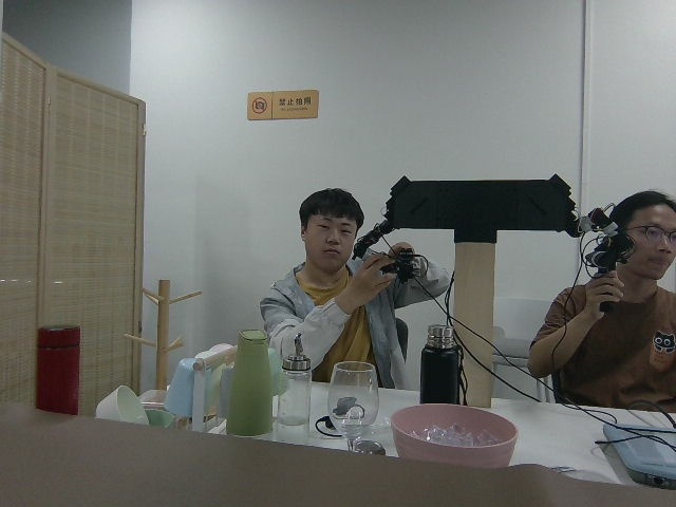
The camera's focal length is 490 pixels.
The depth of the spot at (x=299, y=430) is 0.89 m.
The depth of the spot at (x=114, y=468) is 0.57 m.
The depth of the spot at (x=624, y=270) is 1.46 m.
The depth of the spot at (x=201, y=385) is 0.82 m.
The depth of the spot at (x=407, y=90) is 2.52 m.
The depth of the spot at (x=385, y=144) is 2.55 m.
